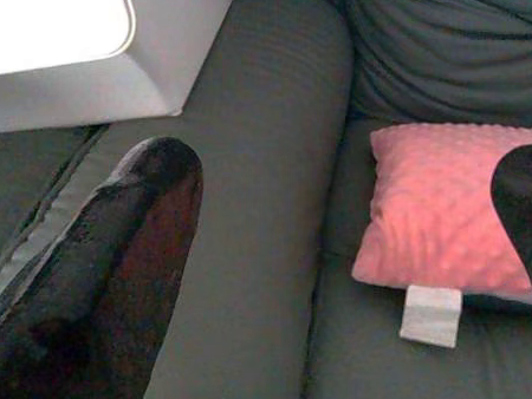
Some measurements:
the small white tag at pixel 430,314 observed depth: 39.4 centimetres
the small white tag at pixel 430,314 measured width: 4.5 centimetres
